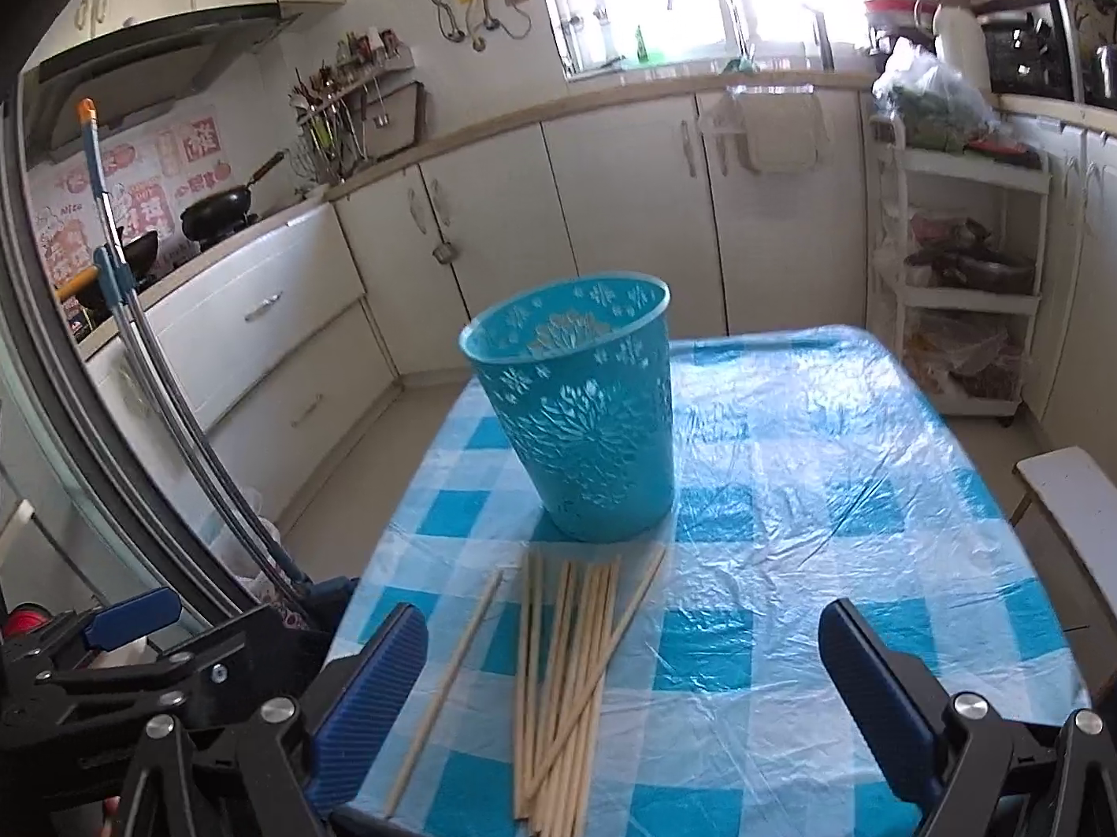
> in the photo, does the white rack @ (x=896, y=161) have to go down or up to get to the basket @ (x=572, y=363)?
Down
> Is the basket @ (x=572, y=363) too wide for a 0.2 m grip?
No
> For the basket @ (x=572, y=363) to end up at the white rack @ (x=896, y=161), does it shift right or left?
Right
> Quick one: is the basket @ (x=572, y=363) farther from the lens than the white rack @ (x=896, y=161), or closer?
Closer
